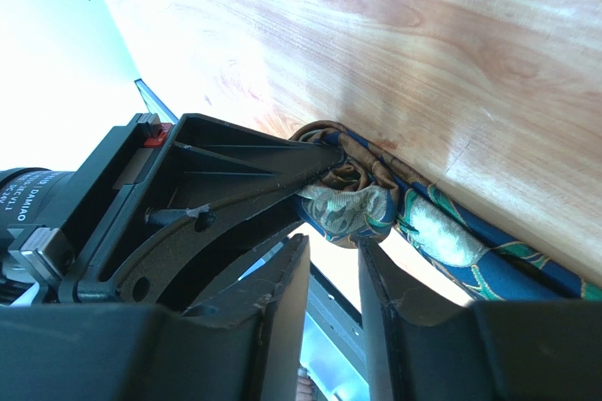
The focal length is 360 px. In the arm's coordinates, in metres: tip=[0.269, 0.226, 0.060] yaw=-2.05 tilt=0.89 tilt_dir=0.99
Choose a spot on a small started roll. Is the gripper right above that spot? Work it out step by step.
Small started roll: pixel (349, 205)
Spot straight below the gripper: (382, 206)
Offset right in the image ≈ -0.009 m
Offset up in the image ≈ 0.001 m
Image right, in the arm's axes = (cos(yaw), sin(yaw)) = (cos(-2.05), sin(-2.05)) = (-0.461, -0.887)
Image up, in the arm's axes = (-sin(yaw), cos(yaw)) = (0.887, -0.461)
Move = offset right × image right + offset up × image up = -0.009 × (-0.461, -0.887) + 0.001 × (0.887, -0.461) = (0.005, 0.008) m
Target = tip + move = (0.269, 0.226) + (0.005, 0.008) = (0.274, 0.234) m
Length of the move = √(0.005² + 0.008²) = 0.009 m
Lined up (within 0.02 m)? 0.009 < 0.02, so yes
